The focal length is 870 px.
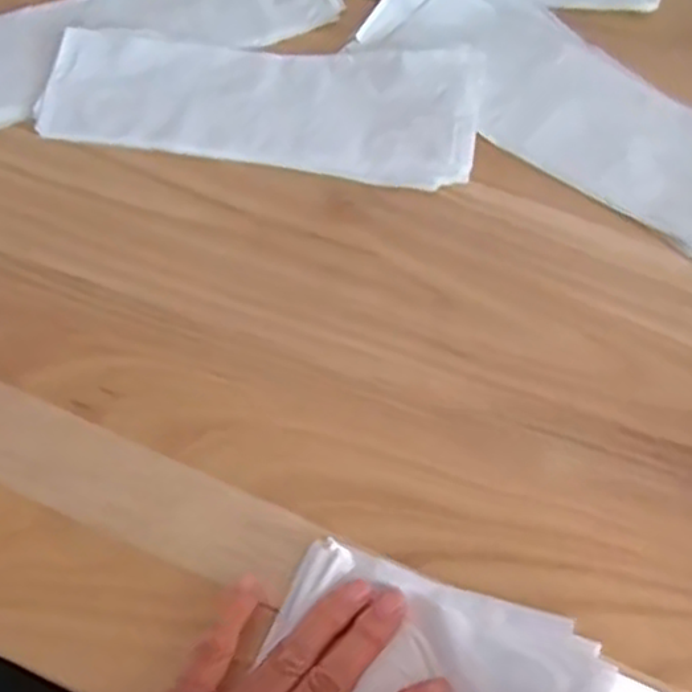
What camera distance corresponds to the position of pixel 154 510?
1.382 feet

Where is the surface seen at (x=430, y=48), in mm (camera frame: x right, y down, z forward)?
(51, -178, 529)

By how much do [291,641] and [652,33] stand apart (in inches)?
16.48

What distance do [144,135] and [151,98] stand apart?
0.026 metres

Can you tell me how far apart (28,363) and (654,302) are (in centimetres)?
32.8

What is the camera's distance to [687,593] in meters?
0.377

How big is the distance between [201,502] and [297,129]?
0.749ft

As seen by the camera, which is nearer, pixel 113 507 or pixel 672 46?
pixel 113 507

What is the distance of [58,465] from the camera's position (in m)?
0.434

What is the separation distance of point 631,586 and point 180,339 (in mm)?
255

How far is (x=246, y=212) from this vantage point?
19.33 inches

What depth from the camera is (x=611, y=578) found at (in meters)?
0.386

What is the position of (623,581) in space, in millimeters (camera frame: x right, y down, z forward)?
(126, 107, 384)

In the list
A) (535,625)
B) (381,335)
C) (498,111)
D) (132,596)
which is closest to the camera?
(535,625)

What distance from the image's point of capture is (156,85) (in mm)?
541

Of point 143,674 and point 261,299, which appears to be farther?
point 261,299

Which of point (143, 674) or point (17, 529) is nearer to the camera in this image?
point (143, 674)

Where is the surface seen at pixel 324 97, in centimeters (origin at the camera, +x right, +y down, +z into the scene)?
(-1.2, -14.7, 52.7)

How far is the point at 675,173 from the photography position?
47.7cm

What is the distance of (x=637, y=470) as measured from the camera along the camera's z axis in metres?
0.409

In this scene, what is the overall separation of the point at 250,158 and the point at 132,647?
27.8cm

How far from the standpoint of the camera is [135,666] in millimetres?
382

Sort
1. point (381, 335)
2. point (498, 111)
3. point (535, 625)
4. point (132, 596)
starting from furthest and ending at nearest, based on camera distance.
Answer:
point (498, 111), point (381, 335), point (132, 596), point (535, 625)
